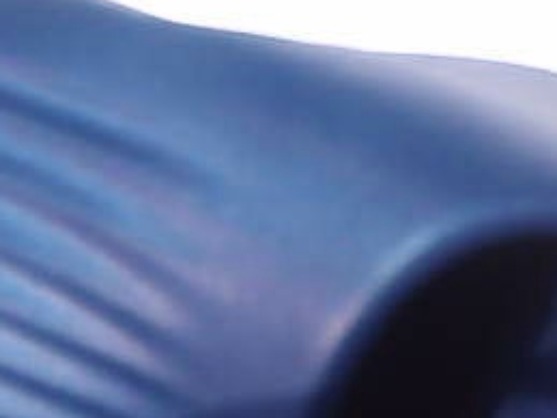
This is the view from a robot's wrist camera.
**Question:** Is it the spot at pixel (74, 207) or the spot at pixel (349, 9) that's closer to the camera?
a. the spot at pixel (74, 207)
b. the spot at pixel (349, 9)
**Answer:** a

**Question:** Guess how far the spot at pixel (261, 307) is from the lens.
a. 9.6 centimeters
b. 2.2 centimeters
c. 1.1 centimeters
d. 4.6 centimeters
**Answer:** a

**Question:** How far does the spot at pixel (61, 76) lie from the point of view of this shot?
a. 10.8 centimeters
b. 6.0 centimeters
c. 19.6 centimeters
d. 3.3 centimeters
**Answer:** a

